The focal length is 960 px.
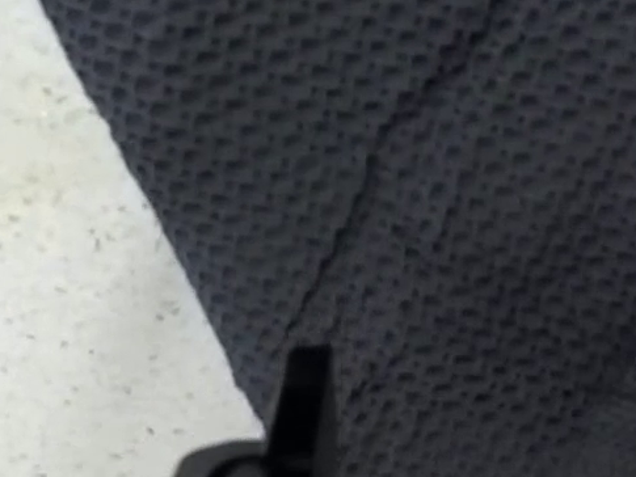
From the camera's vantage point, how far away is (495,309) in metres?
0.20

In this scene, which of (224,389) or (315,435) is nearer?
(315,435)

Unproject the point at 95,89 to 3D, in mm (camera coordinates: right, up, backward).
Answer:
(-43, 29, -193)

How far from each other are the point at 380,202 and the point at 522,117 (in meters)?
0.03

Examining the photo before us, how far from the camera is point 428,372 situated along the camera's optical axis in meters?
0.20

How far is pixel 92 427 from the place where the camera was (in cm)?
26.6

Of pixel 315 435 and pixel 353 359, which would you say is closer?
pixel 315 435

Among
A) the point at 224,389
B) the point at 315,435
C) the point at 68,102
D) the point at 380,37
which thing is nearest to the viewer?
the point at 315,435

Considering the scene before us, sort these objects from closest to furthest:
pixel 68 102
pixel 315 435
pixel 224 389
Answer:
pixel 315 435, pixel 68 102, pixel 224 389

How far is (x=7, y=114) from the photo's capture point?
23.1 cm

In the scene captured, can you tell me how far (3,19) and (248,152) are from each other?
0.07m

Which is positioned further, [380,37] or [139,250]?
[139,250]

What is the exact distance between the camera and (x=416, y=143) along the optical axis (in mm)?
192

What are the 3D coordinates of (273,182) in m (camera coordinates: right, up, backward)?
(-0.009, 0.011, -0.194)

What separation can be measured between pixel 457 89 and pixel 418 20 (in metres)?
0.01

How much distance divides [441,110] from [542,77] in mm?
21

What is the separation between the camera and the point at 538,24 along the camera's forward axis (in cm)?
17.9

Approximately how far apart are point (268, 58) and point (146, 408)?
0.11 metres

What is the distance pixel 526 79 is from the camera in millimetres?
184

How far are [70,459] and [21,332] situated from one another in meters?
0.04

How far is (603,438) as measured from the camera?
20.6 cm

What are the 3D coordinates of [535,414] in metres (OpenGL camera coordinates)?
(0.048, -0.038, -0.204)

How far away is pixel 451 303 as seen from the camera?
0.20 m
